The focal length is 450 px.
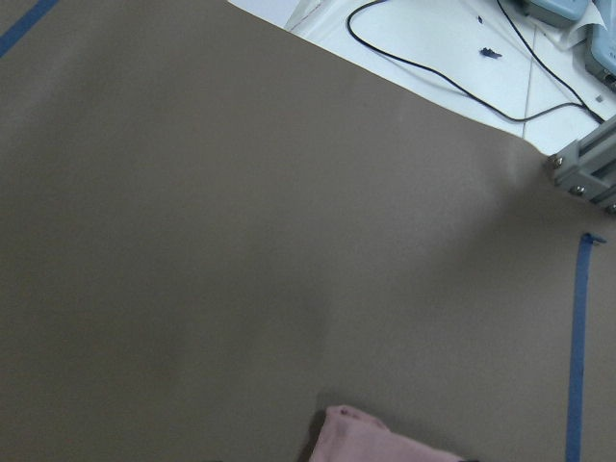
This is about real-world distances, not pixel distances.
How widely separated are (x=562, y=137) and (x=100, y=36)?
1.645ft

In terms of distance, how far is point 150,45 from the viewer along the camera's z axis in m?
0.294

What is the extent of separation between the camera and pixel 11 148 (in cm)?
24.0

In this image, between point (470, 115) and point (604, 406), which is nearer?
point (604, 406)

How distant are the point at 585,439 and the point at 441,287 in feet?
0.397

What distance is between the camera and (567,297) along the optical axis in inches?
11.88

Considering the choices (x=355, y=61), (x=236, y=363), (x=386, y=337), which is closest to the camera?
(x=236, y=363)

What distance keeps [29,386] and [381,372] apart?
0.562 feet

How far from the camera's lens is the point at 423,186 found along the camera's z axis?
307mm

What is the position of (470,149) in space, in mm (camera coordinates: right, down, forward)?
(121, -63, 335)

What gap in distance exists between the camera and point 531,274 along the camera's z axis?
30.2 cm

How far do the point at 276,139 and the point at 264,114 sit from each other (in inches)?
0.81

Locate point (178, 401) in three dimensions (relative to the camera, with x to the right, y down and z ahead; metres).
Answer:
(-0.062, 0.080, 0.213)

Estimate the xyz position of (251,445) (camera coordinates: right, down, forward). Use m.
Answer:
(-0.027, 0.101, 0.214)

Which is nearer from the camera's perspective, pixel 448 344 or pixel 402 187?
pixel 448 344

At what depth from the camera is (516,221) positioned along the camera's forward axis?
0.318 metres

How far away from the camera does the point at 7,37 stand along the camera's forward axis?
0.268 m

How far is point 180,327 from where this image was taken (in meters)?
0.227

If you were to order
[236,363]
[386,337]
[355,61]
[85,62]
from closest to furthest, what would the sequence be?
[236,363], [386,337], [85,62], [355,61]

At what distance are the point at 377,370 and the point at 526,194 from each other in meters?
0.182

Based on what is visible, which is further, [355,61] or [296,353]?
[355,61]

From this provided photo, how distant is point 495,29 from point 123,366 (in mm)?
603

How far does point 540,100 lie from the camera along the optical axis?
21.68 inches
